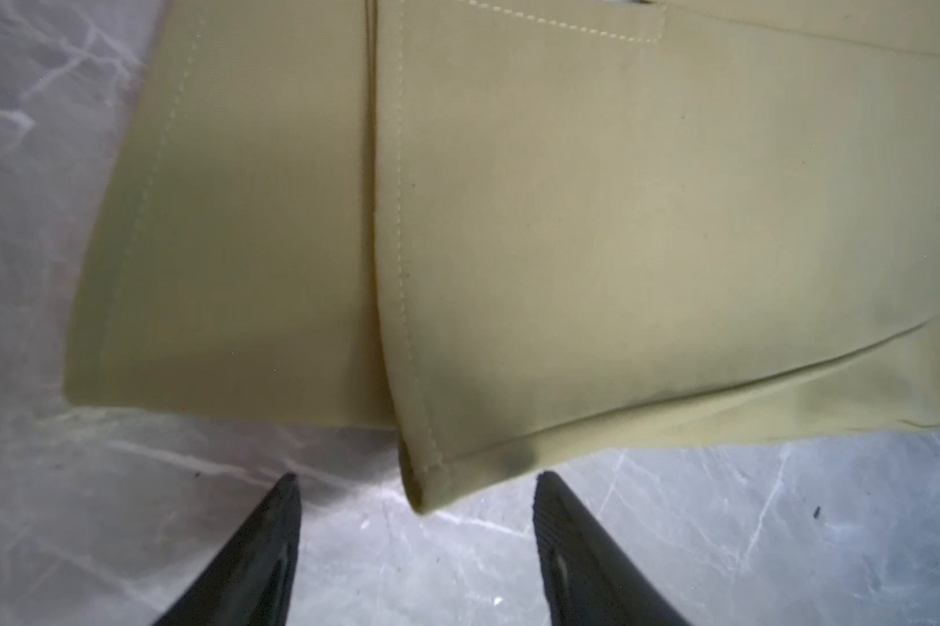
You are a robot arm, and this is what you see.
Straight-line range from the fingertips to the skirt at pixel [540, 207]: 7.7 cm.
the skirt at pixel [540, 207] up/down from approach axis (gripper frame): 5.5 cm up.
